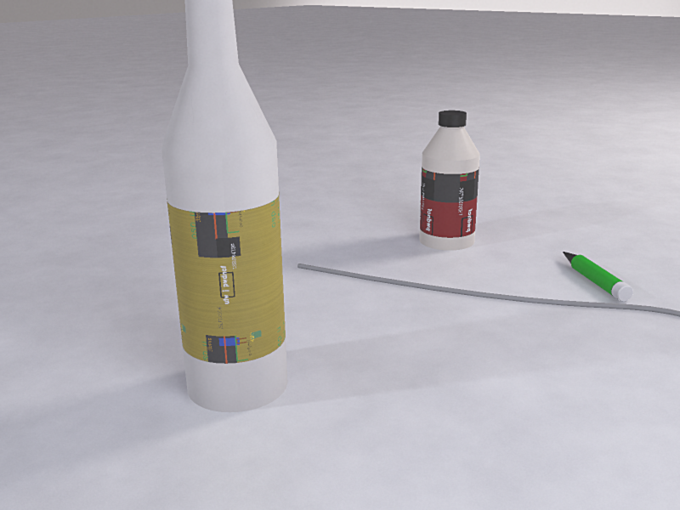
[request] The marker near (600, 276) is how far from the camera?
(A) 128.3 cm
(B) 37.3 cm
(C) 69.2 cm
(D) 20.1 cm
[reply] C
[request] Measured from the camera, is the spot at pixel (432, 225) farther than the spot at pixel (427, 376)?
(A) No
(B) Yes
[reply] B
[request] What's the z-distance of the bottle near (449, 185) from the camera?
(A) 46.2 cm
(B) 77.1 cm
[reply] B
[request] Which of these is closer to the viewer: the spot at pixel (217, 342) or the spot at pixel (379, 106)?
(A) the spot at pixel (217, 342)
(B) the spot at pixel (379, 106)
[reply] A
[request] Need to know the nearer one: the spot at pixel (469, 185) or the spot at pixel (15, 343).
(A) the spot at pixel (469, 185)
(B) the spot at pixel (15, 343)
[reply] B
